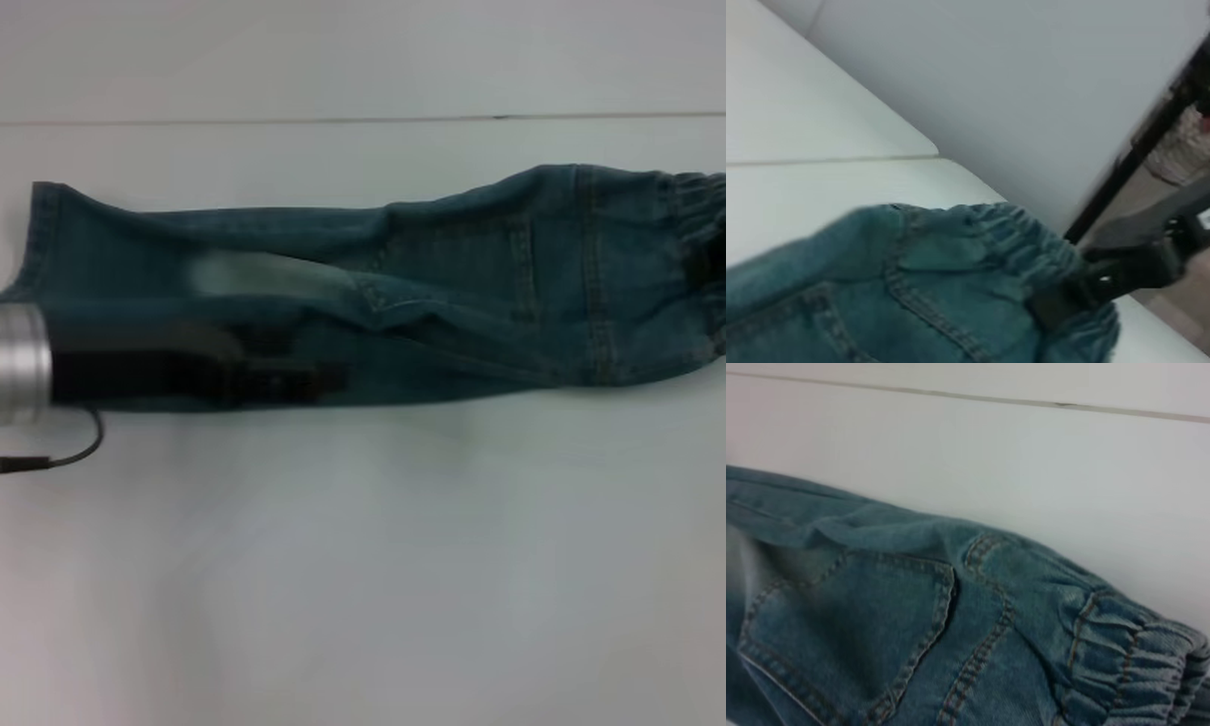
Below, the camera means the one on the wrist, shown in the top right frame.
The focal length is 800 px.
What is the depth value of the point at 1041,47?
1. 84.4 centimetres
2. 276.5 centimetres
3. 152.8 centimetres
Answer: 1
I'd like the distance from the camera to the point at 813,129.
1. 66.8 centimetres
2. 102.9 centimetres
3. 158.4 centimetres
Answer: 1
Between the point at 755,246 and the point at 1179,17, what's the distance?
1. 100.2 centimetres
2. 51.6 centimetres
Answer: 2
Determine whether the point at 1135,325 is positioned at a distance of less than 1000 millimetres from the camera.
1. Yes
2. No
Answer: 1
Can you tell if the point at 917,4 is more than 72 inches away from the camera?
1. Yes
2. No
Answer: 2
